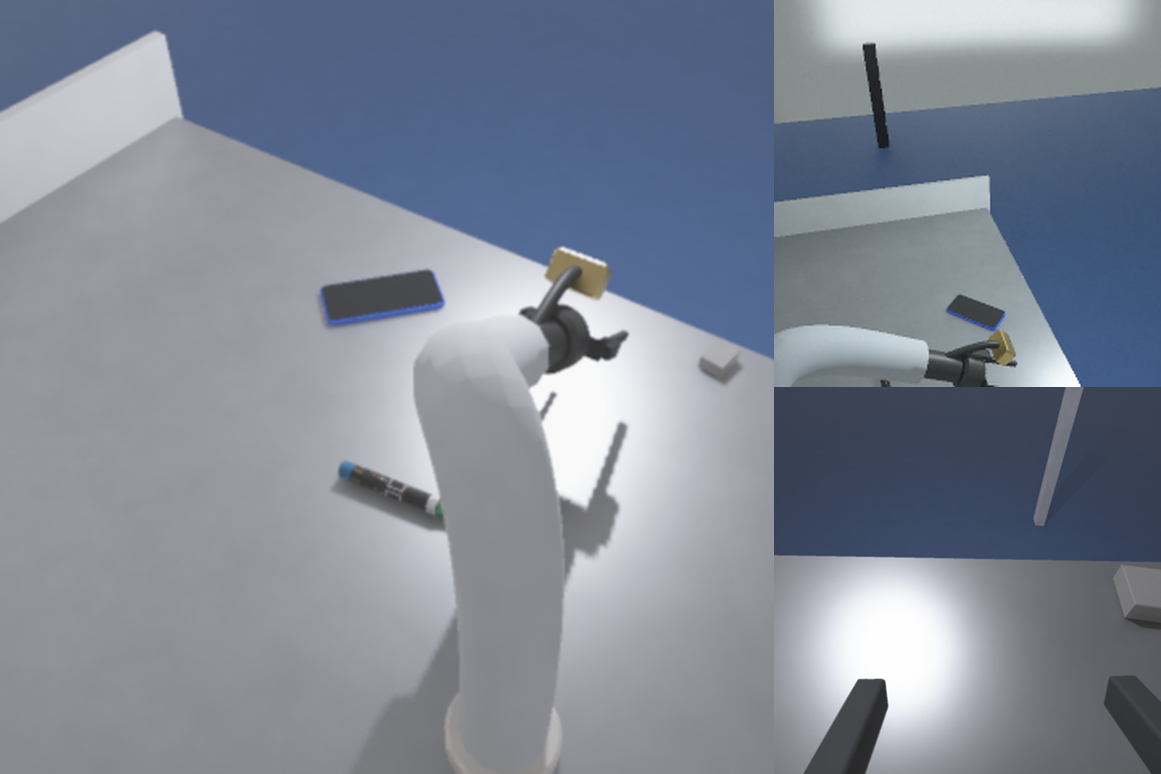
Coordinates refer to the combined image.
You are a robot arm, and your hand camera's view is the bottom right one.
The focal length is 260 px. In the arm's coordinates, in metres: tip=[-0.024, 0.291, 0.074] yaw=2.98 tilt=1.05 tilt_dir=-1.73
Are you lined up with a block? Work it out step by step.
Block: at (1140, 592)
Going straight down, the gripper lands at: (981, 741)
Gap right in the image: about 0.106 m
Gap up in the image: about 0.080 m
Image right, in the arm's axes = (cos(yaw), sin(yaw)) = (cos(2.98), sin(2.98)) = (-0.987, 0.161)
Image up, in the arm's axes = (-sin(yaw), cos(yaw)) = (-0.161, -0.987)
Move = gap right * image right + gap up * image up = 0.106 * (-0.987, 0.161) + 0.080 * (-0.161, -0.987) = (-0.118, -0.062) m
New position = tip + move = (-0.024, 0.291) + (-0.118, -0.062) = (-0.142, 0.229) m
Length of the move = sqrt((-0.118)^2 + (-0.062)^2) = 0.133 m
Lined up (within 0.02 m)? 0.133 >= 0.02, so no
